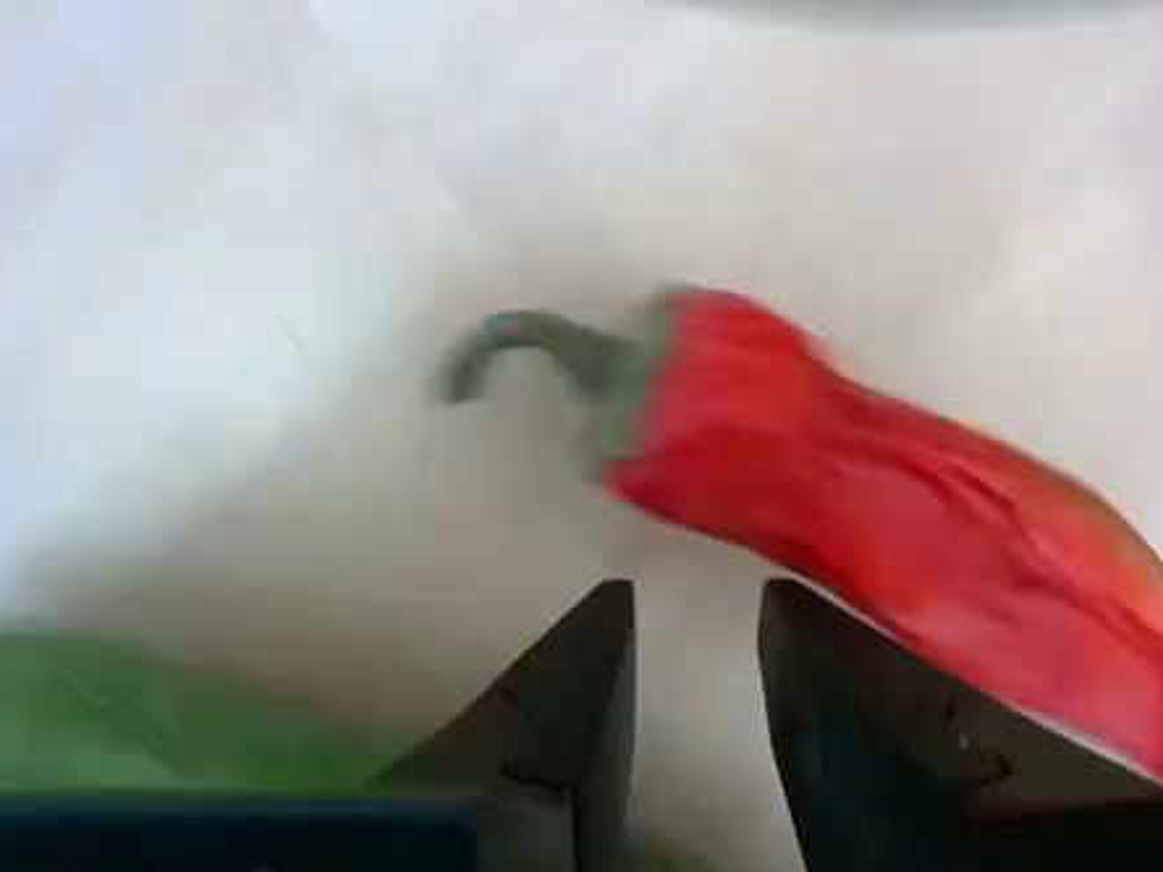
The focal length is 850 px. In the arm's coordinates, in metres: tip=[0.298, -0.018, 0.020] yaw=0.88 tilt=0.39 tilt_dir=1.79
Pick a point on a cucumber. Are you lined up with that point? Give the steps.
Cucumber: at (1, 721)
Going straight down, the gripper lands at: (634, 593)
Offset right in the image ≈ -0.088 m
Offset up in the image ≈ -0.013 m
Image right, in the arm's axes = (cos(yaw), sin(yaw)) = (cos(0.88), sin(0.88)) = (0.637, 0.771)
Image up, in the arm's axes = (-sin(yaw), cos(yaw)) = (-0.771, 0.637)
Move = offset right × image right + offset up × image up = -0.088 × (0.637, 0.771) + (-0.013) × (-0.771, 0.637) = (-0.046, -0.076) m
Target = tip + move = (0.298, -0.018) + (-0.046, -0.076) = (0.252, -0.094) m
Length of the move = √((-0.046)² + (-0.076)²) = 0.089 m
Lined up (within 0.02 m)? 0.089 ≥ 0.02, so no
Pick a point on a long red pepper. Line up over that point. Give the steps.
Long red pepper: at (915, 525)
Going straight down, the gripper lands at: (634, 593)
Offset right in the image ≈ 0.039 m
Offset up in the image ≈ 0.011 m
Image right, in the arm's axes = (cos(yaw), sin(yaw)) = (cos(0.88), sin(0.88)) = (0.637, 0.771)
Image up, in the arm's axes = (-sin(yaw), cos(yaw)) = (-0.771, 0.637)
Move = offset right × image right + offset up × image up = 0.039 × (0.637, 0.771) + 0.011 × (-0.771, 0.637) = (0.016, 0.037) m
Target = tip + move = (0.298, -0.018) + (0.016, 0.037) = (0.314, 0.019) m
Length of the move = √(0.016² + 0.037²) = 0.040 m
Lined up to begin with (within 0.02 m)? 0.040 ≥ 0.02, so no
